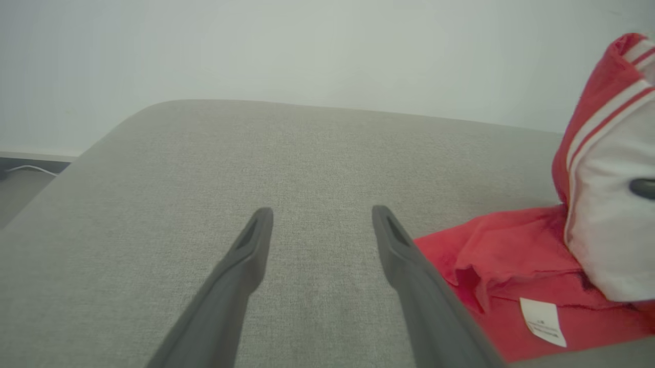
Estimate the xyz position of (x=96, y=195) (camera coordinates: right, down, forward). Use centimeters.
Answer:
(-22.4, 0.0, 23.4)

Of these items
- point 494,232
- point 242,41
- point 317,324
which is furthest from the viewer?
point 242,41

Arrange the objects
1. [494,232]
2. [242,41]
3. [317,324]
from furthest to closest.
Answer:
[242,41]
[494,232]
[317,324]

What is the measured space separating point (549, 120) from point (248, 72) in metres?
0.796

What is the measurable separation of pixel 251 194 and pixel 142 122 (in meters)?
0.238

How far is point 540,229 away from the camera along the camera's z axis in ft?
0.701

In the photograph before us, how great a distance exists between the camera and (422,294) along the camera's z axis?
66 millimetres

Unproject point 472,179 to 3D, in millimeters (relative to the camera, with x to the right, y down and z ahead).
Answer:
(175, -20, 303)

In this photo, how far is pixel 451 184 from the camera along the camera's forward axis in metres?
0.290

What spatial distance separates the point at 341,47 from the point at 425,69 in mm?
206

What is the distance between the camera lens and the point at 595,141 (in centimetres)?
16.0

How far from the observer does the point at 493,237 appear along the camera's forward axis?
201mm

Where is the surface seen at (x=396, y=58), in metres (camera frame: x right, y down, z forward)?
(0.158, -0.317, 0.571)

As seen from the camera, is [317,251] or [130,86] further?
[130,86]

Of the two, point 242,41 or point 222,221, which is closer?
point 222,221

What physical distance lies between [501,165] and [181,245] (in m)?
0.391

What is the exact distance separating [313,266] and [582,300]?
0.669 ft

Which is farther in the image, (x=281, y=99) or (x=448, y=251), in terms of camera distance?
(x=281, y=99)

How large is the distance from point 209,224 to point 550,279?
0.283 meters

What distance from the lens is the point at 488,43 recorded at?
546mm

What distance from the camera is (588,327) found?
0.551ft

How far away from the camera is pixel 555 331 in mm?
167

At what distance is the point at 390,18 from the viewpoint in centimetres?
52.0
